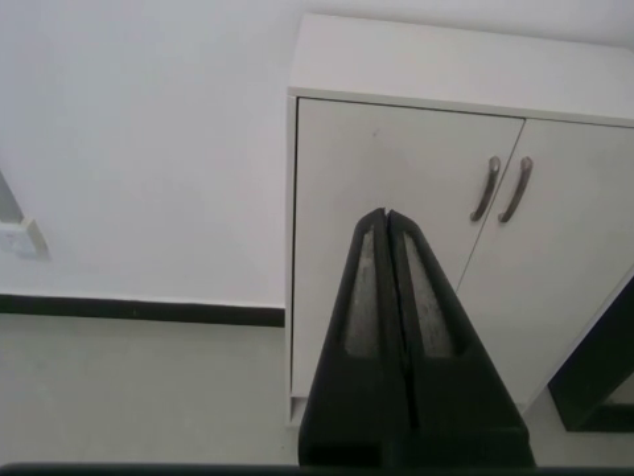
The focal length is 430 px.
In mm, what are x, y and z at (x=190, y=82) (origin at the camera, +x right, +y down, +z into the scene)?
(-224, -279, 794)

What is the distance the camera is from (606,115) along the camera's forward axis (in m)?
0.493

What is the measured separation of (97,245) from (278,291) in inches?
17.73

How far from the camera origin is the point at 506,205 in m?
0.584

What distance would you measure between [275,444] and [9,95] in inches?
35.73

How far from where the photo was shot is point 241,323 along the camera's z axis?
124.0 centimetres

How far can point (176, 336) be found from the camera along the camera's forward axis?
3.971 ft

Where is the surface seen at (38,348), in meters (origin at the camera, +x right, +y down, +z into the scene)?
(-0.723, 0.289, 1.174)

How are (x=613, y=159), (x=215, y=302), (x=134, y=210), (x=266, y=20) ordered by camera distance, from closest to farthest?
(x=613, y=159) < (x=266, y=20) < (x=134, y=210) < (x=215, y=302)

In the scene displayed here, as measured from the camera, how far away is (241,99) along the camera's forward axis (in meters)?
0.810

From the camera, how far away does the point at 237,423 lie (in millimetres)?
1066

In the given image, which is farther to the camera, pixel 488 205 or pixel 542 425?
pixel 542 425

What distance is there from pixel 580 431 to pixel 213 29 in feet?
4.191

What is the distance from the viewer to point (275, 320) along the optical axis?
4.024ft

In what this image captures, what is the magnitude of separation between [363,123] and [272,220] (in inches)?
20.93

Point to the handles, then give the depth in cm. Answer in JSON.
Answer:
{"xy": [519, 191], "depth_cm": 55.7}

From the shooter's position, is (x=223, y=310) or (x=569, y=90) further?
(x=223, y=310)

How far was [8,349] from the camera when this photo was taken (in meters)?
1.169
